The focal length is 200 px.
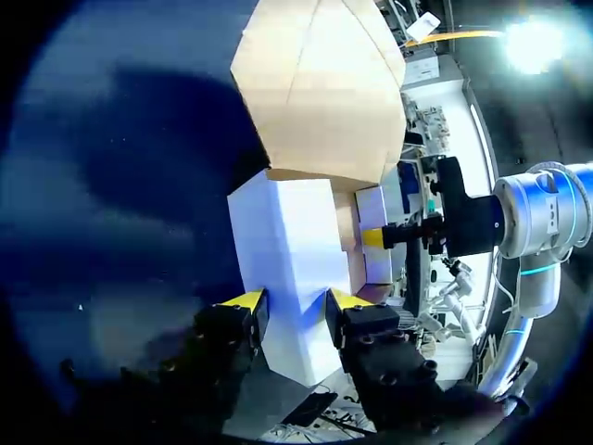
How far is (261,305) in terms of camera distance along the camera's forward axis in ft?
0.314

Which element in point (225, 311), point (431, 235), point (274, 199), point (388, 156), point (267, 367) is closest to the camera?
point (225, 311)

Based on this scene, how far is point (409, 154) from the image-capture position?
3.675 meters

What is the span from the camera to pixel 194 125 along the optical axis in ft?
0.333

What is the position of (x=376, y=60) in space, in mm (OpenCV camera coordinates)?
(70, -139, 122)

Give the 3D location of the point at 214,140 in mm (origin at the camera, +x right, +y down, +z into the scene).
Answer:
(-55, -51, 113)

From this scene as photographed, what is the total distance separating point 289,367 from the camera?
10.6 centimetres

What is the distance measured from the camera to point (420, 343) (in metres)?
1.377

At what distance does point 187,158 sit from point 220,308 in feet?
0.276

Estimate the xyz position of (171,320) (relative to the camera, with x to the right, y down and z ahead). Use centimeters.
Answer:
(-6.8, 5.6, 7.9)

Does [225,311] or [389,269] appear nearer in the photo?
[225,311]

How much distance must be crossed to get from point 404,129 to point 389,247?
0.542 feet

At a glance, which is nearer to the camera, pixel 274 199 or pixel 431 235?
pixel 274 199

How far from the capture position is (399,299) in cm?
122.8

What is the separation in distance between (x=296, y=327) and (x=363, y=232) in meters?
0.182

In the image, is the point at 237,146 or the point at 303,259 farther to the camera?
the point at 237,146

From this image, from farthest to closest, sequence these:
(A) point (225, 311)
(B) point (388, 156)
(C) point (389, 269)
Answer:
(C) point (389, 269), (B) point (388, 156), (A) point (225, 311)

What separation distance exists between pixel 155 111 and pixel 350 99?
0.421 feet

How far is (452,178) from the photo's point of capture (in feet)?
0.532

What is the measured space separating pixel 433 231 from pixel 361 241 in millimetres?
100

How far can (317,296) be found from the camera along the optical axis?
0.103 metres

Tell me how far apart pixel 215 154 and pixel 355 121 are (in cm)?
10.3

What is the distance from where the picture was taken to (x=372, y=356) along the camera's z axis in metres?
0.054
